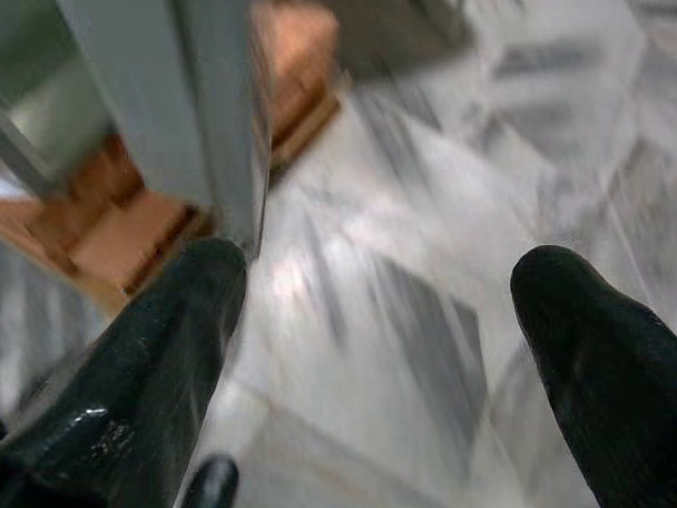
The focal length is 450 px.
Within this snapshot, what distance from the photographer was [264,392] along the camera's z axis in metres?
0.702

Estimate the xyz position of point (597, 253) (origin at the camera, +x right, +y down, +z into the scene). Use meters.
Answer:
(0.533, -0.001, 0.918)

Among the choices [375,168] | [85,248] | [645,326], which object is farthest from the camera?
[375,168]

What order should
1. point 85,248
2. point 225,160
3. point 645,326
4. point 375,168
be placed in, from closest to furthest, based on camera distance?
point 645,326 → point 225,160 → point 85,248 → point 375,168

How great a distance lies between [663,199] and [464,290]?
559 mm

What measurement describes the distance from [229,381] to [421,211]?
0.468 meters

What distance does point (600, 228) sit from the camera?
0.941 metres

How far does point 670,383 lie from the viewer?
61 millimetres

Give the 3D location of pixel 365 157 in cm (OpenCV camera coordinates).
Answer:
(5.4, -19.1, 89.3)

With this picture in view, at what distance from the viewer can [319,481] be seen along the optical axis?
672 millimetres

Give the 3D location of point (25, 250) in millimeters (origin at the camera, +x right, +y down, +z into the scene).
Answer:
(-477, -6, 683)

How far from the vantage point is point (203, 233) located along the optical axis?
740 millimetres

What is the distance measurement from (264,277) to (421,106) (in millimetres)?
506

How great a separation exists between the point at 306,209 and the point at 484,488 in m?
0.557

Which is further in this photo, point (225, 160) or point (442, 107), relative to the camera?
point (442, 107)

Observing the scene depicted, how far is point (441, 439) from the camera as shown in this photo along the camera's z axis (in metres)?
0.730

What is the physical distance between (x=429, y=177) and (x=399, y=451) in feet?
1.682

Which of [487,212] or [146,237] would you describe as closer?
[146,237]

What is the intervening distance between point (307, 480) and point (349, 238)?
0.404 m

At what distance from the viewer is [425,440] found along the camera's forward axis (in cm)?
72.4

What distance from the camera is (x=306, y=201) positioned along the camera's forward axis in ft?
2.754

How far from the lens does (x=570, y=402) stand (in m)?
0.080

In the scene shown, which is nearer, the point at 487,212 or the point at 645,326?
the point at 645,326
